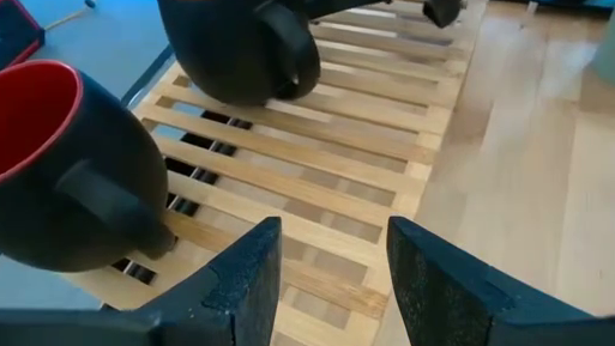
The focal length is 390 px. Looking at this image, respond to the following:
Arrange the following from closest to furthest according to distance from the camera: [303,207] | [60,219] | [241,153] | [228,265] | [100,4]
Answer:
[228,265]
[60,219]
[303,207]
[241,153]
[100,4]

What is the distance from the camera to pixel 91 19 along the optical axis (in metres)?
2.37

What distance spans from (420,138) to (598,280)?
0.25 m

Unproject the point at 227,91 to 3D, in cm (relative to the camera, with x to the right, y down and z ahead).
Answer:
(-5.9, -6.0, 28.0)

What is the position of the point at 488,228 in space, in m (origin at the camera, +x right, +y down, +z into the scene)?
(0.190, 0.058, 0.413)

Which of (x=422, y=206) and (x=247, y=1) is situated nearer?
(x=247, y=1)

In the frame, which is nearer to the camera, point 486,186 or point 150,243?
point 150,243

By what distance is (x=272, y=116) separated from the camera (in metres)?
0.32

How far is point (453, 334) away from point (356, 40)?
320 mm

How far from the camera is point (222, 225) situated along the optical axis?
10.43 inches

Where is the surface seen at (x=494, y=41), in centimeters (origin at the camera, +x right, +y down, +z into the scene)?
(27.4, -19.4, 56.8)

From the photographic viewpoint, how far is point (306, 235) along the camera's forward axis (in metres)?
0.25

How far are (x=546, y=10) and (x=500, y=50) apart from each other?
0.396ft

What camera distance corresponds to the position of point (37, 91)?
0.713 feet

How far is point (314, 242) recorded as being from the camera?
24.7cm

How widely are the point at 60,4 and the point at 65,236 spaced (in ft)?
10.06

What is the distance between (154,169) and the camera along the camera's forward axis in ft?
0.76

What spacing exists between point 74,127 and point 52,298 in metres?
1.43

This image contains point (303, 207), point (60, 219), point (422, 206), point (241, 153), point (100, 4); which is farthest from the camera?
point (100, 4)

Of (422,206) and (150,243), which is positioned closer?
(150,243)

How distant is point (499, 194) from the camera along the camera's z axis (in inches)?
17.04

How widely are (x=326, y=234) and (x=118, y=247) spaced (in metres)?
0.12

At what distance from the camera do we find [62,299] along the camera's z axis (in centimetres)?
128.7
